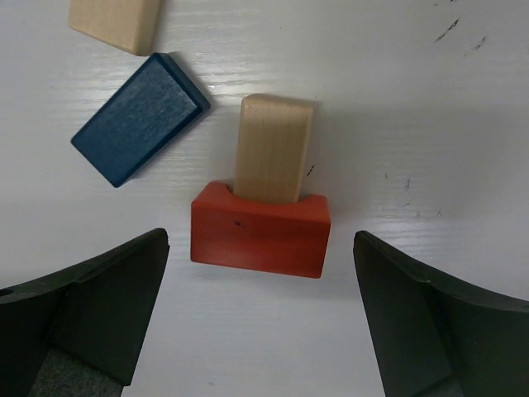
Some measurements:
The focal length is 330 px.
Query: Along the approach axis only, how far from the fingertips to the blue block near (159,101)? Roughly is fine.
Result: 4 cm
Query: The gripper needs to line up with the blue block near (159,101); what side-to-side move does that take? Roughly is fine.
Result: 4 cm to the left
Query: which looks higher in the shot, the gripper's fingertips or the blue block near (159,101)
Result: the blue block near (159,101)
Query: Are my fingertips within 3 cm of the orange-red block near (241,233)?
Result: yep
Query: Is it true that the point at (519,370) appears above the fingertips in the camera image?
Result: nope
